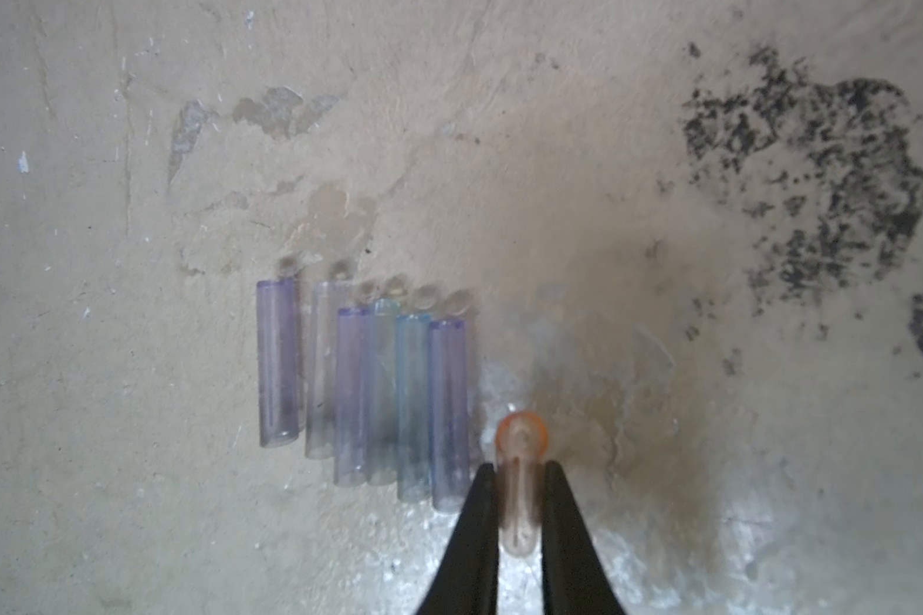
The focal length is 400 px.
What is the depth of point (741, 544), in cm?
9.5
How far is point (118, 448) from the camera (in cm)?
14.5
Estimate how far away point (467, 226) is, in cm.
11.3
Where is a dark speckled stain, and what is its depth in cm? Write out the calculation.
Location: (809, 173)
Edge pixels: (752, 49), (871, 280)
Size in the image = √((871 − 752)² + (280 − 49)²) = 260 px
Physical size ≈ 5.8 cm
Depth = focal length × physical size ÷ size in the image = 400 × 5.8 ÷ 260 = 8.9 cm
